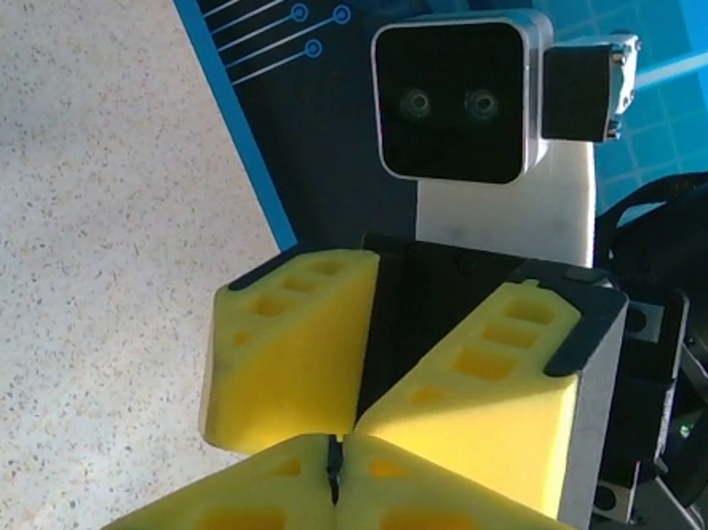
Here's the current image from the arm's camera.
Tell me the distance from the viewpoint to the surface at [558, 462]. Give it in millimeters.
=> The camera is 105 millimeters from the surface at [558, 462].
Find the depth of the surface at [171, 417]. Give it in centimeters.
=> The camera is 41.4 centimeters from the surface at [171, 417].
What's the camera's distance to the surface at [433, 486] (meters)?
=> 0.075 meters from the camera.
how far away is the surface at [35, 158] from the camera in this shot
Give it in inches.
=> That's 14.2 inches.
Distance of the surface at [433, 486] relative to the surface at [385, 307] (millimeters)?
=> Somewhere around 96 millimeters.
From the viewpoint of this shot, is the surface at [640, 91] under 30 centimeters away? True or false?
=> false
